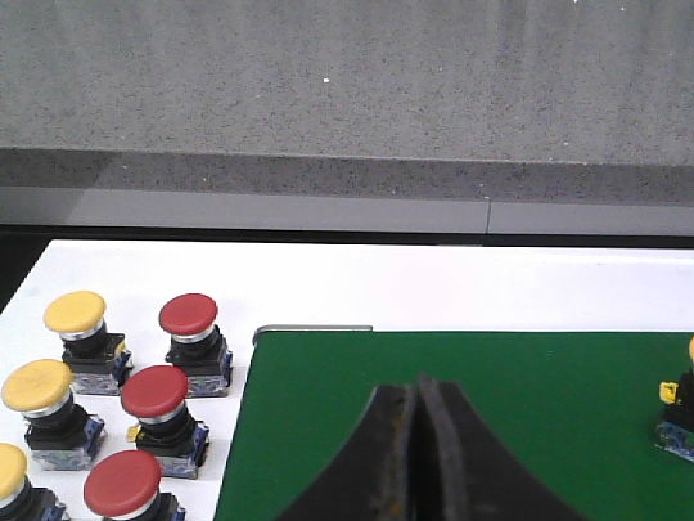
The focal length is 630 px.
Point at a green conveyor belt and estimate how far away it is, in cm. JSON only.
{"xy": [569, 399], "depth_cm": 38.5}
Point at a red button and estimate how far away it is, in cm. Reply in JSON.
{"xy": [124, 481], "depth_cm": 33.5}
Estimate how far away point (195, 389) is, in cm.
45.9
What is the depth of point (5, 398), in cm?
37.3
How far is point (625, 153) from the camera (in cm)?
56.1
